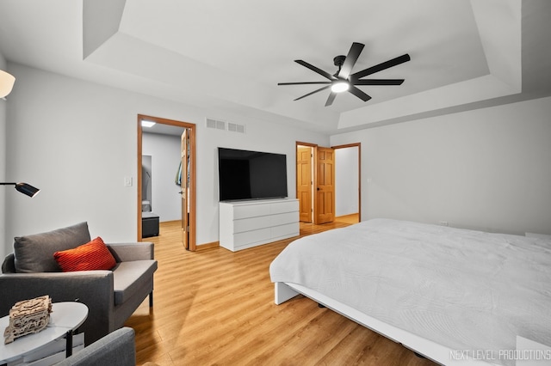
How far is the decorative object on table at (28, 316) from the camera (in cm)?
102.3
